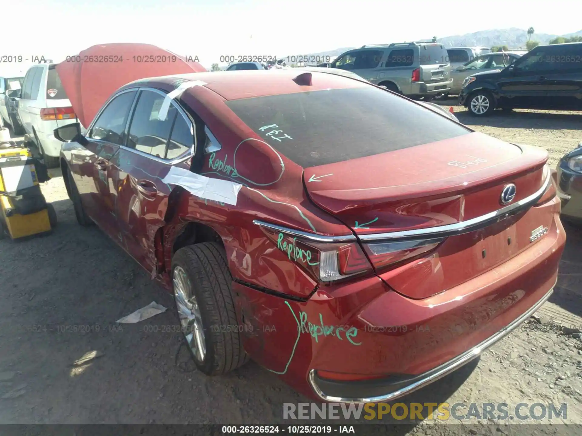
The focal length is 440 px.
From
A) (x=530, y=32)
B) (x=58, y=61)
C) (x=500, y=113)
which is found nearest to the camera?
(x=58, y=61)

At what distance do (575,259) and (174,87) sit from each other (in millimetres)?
3532

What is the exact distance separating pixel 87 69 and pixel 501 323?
20.2ft

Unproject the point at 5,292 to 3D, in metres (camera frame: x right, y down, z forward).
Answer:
(-2.46, 0.65, 3.77)

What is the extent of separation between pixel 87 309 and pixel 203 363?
4.74ft

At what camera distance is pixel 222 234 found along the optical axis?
220 centimetres

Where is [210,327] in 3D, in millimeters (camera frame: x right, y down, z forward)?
(-426, 582, 2316)

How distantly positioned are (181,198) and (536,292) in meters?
1.95

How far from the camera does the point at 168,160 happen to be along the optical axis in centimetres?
270

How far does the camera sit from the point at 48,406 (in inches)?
98.3

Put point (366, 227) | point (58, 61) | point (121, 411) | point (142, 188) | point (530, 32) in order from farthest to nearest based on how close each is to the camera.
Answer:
point (530, 32)
point (58, 61)
point (142, 188)
point (121, 411)
point (366, 227)

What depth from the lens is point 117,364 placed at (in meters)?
2.80

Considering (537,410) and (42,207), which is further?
(42,207)

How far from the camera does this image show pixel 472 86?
11938mm

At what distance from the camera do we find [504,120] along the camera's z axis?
11.4 meters

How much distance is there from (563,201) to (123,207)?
369cm

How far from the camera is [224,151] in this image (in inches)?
89.2

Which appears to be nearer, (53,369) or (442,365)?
(442,365)

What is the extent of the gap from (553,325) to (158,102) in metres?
3.06

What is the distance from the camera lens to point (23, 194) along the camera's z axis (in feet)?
15.3

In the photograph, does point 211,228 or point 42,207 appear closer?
point 211,228

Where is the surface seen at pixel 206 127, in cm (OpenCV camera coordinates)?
(-47, -50, 241)

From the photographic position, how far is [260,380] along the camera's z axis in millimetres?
2613
